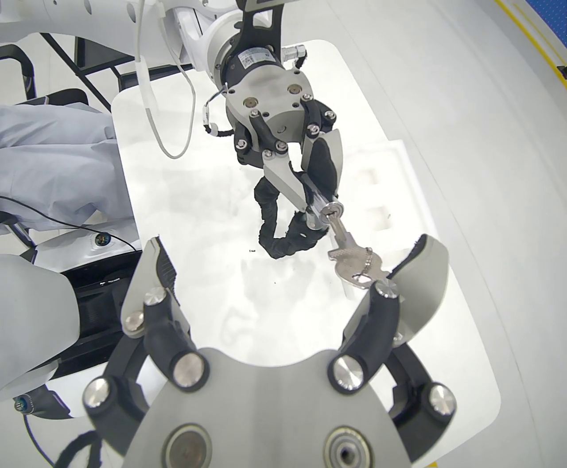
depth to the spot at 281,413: 5 cm.
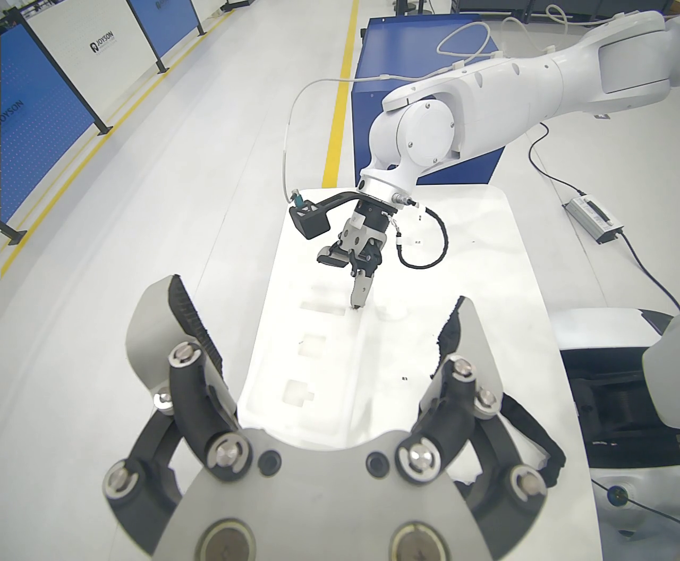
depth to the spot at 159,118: 251 cm.
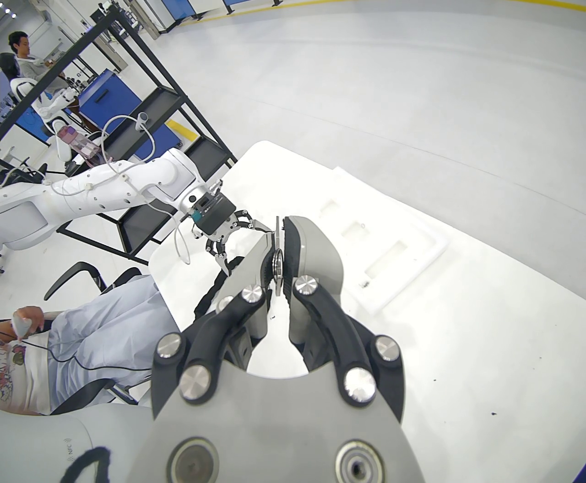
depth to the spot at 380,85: 154 cm.
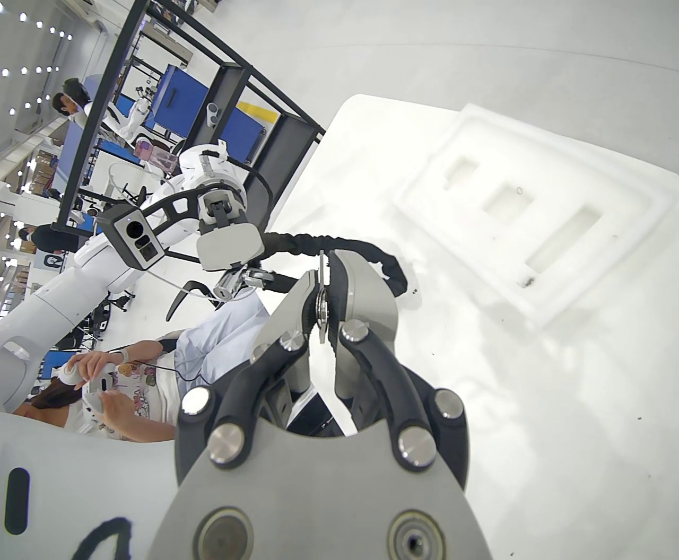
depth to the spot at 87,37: 361 cm.
